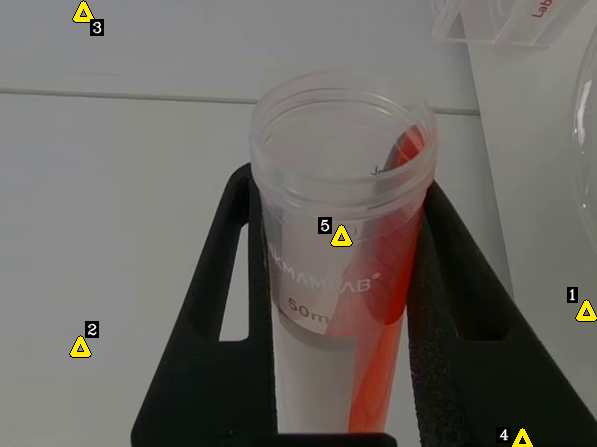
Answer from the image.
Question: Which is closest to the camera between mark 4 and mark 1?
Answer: Mark 4.

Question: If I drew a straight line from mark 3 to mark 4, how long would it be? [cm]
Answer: 45.0cm.

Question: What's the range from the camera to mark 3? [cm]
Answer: 41.4cm.

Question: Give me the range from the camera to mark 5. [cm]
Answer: 10.0cm.

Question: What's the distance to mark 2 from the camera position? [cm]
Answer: 33.1cm.

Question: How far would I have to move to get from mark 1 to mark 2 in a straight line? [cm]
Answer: 29.9cm.

